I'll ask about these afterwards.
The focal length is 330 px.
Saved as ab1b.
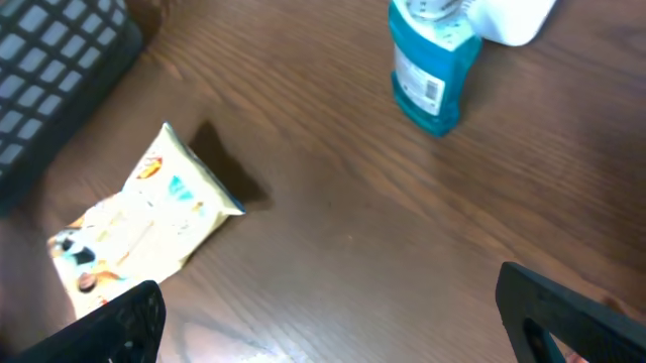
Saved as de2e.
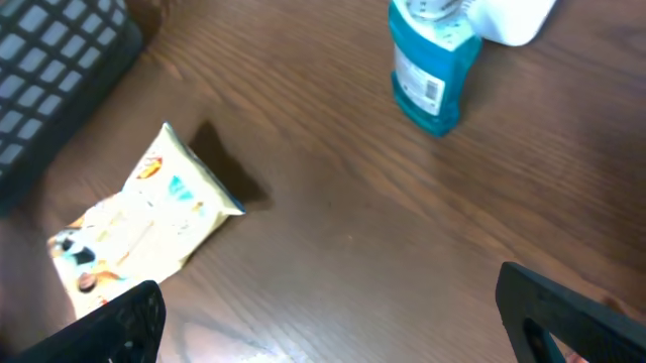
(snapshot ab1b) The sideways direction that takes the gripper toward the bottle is right.
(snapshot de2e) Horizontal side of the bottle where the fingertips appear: left
